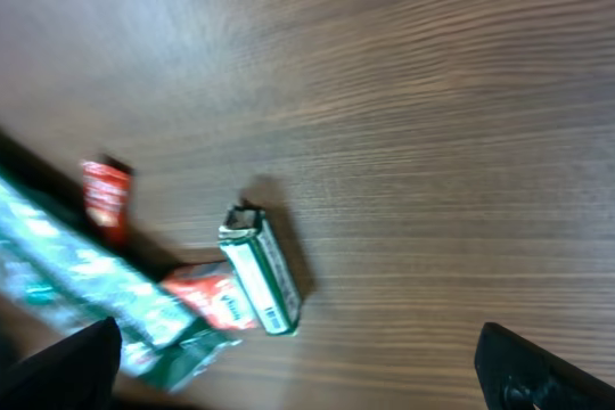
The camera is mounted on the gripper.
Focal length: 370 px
> For this image, determine the depth of the pale green plastic packet near 30,256. In centimeters, please. A rough figure will do. Leave out the unit.
31
> How far laterally do the gripper fingers have to travel to be aligned with the pale green plastic packet near 30,256 (centimeters)? A rough figure will do.
left: 23
